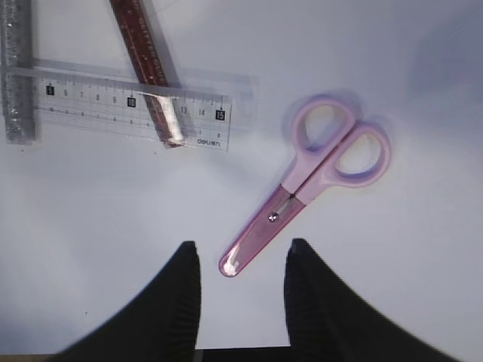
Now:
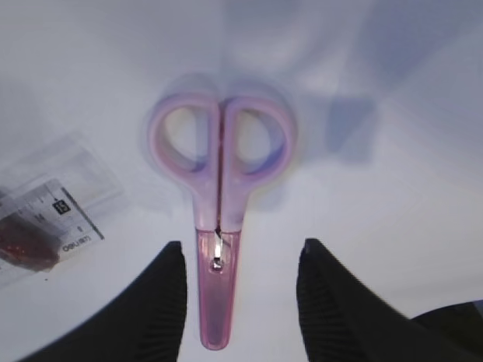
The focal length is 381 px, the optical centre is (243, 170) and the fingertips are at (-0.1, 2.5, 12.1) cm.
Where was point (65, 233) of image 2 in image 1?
[207, 132]
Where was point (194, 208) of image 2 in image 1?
[288, 170]
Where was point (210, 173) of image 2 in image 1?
[317, 157]
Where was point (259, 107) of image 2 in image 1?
[377, 139]
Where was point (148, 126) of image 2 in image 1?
[302, 105]
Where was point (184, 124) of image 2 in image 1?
[323, 117]
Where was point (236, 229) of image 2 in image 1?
[305, 202]
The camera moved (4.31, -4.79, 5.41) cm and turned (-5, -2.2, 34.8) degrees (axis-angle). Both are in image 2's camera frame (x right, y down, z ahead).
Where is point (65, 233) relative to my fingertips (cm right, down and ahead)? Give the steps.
Match in image 1: (207, 132)
Lens distortion: small
With the camera's turn undone = (207, 132) rotated by (5, 2.2, -34.8) degrees = (195, 124)
Shift in x = 195 − 65 = 130 px
Pixels from centre = 195 − 243 = -48 px
Depth = (focal length × move right − pixels from centre × move ahead) ÷ shift = (381 × 4.31 − (-48) × 5.41) ÷ 130 = (1642.11 − (-259.68)) ÷ 130 = 1901.79 ÷ 130 = 14.6 cm
Right of the camera = (x − centre x) × depth ÷ focal length = (65 − 243) × 14.6 ÷ 381 = -6.8 cm
Down from the camera = (y − centre y) × depth ÷ focal length = (233 − 170) × 14.6 ÷ 381 = 2.4 cm
From the fingertips = (right, down, depth) − fingertips = (-6.8, 2.4, 14.6) − (-0.1, 2.5, 12.1) = (-6.7, -0.1, 2.5) cm
Would closing now pinch that exact spot? no
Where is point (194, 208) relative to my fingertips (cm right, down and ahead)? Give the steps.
Match in image 1: (288, 170)
Lens distortion: small
With the camera's turn undone = (288, 170) rotated by (5, 2.2, -34.8) degrees = (284, 108)
Shift in y = 108 − 208 = -100 px
Pixels from centre = 108 − 170 = -62 px
Depth = (focal length × move down − pixels from centre × move ahead) ÷ shift = (381 × (-4.79) − (-62) × 5.41) ÷ (-100) = (-1824.99 − (-335.42)) ÷ (-100) = -1489.57 ÷ (-100) = 14.9 cm
Right of the camera = (x − centre x) × depth ÷ focal length = (194 − 243) × 14.9 ÷ 381 = -1.9 cm
Down from the camera = (y − centre y) × depth ÷ focal length = (208 − 170) × 14.9 ÷ 381 = 1.5 cm
From the fingertips = (right, down, depth) − fingertips = (-1.9, 1.5, 14.9) − (-0.1, 2.5, 12.1) = (-1.8, -1.0, 2.8) cm
Would closing now pinch that exact spot? no
